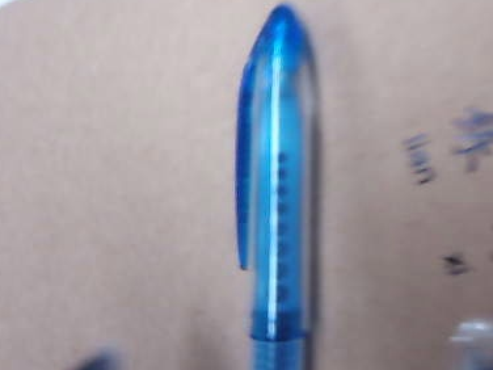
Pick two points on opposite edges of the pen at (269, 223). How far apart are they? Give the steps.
Real size ~ 1.6 cm
Endpoints: (237, 223), (310, 225)
Apparent size = sqrt((310 - 237)**2 + (225 - 223)**2) = 73 px
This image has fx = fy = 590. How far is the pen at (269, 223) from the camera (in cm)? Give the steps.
Depth = focal length * real size / apparent size = 590 * 1.6 / 73 = 12.9 cm
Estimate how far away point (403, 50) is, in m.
0.126
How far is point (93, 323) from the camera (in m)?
0.137
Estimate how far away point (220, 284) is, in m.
0.131
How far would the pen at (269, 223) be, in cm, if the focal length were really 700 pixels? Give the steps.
Depth = focal length * real size / apparent size = 700 * 1.6 / 73 = 15.3 cm
